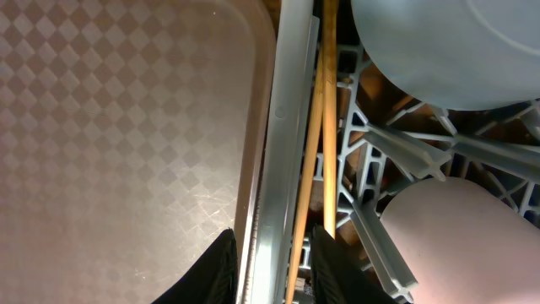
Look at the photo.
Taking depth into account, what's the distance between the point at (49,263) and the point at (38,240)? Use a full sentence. The vector from the point at (49,263) to the point at (38,240) has a length of 23 millimetres.
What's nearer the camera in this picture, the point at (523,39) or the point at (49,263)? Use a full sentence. Between the point at (49,263) and the point at (523,39), the nearer to the camera turns out to be the point at (523,39).
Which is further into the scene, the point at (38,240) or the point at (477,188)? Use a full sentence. Checking the point at (38,240) against the point at (477,188), the farther from the camera turns out to be the point at (38,240).
